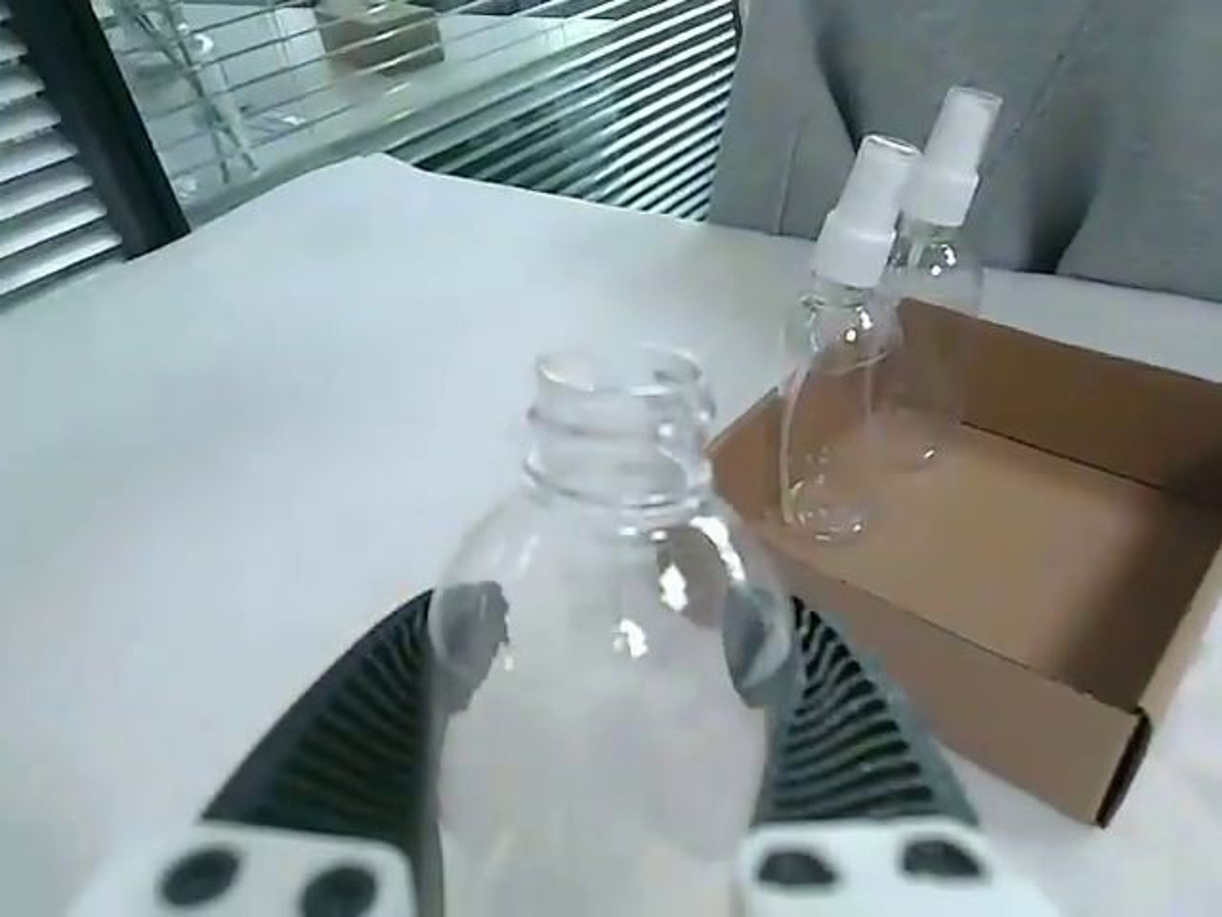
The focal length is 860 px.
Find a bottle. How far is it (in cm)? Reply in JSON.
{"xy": [613, 640], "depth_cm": 10.6}
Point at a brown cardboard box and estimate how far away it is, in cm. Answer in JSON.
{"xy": [1033, 577], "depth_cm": 30.8}
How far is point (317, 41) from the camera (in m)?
0.782
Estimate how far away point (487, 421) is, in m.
0.420
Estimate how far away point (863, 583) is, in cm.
31.6
